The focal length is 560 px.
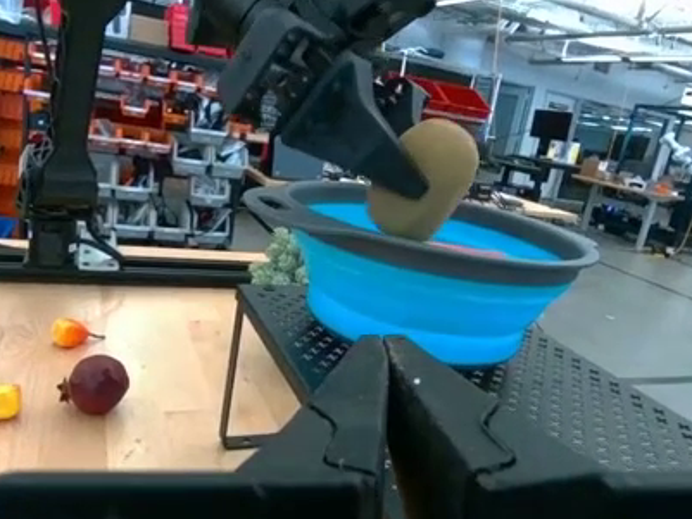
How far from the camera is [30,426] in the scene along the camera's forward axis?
0.423m

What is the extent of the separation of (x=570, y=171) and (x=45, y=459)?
6.016 meters

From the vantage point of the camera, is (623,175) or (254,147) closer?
(254,147)

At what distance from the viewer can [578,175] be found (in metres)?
5.809

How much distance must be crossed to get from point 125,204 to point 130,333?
188.0 cm

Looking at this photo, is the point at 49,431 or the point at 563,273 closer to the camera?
the point at 563,273

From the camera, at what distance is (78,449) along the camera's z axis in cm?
41.0

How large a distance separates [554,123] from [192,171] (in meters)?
4.367

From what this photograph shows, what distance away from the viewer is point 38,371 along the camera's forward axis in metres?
0.500

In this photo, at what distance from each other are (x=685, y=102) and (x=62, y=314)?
687.5cm

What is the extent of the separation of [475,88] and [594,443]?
18.555 feet

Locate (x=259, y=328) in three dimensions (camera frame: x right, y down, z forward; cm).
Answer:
(-5.7, 4.5, 36.3)

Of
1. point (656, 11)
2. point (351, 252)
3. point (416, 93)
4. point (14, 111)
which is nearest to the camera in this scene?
point (351, 252)

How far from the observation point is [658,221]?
20.858 feet

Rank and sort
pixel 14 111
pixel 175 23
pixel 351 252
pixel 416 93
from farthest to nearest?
pixel 14 111 > pixel 175 23 > pixel 416 93 > pixel 351 252

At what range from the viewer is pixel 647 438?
29.6 centimetres

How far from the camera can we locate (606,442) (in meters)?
0.282

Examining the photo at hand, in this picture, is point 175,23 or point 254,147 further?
point 254,147

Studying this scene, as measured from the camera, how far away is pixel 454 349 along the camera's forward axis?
0.311 metres

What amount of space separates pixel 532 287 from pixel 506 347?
0.053 meters

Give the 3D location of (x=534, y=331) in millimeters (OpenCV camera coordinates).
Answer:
(143, 55, 431)

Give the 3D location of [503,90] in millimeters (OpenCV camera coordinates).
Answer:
(1594, -1722, 5762)

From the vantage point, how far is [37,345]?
544mm
